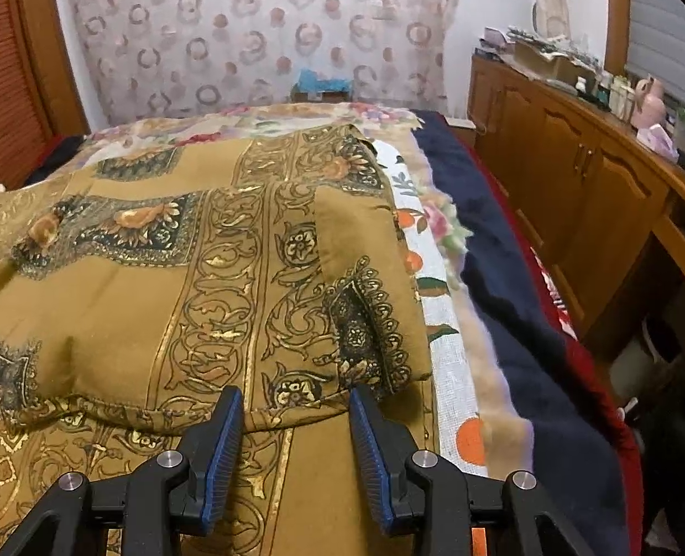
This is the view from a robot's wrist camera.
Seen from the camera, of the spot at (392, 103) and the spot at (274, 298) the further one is the spot at (392, 103).
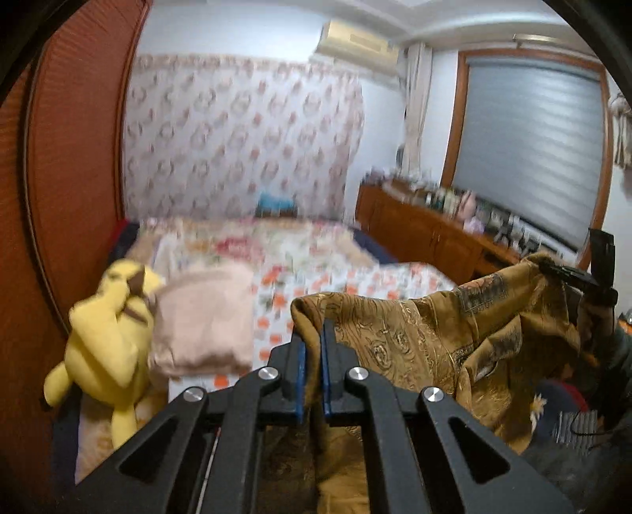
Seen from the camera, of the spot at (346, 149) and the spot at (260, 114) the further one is the spot at (346, 149).
